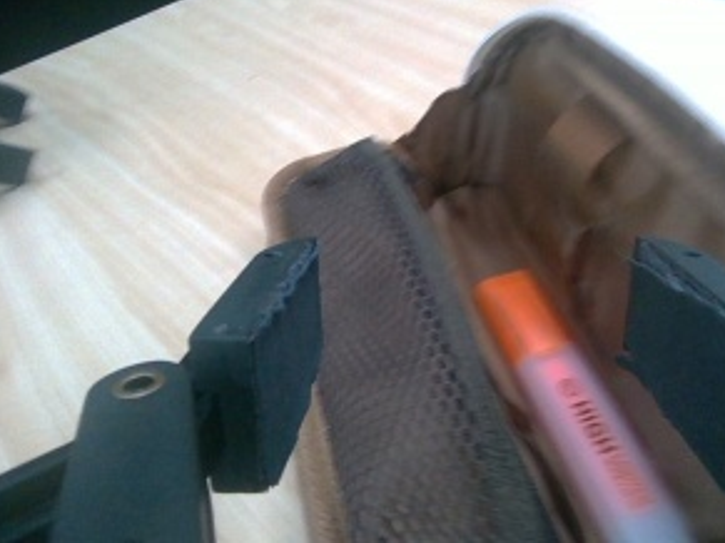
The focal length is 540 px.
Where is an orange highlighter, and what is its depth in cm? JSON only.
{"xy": [631, 511], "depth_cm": 15.6}
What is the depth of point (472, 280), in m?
0.232
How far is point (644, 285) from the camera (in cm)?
9.4
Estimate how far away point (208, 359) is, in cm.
6.8
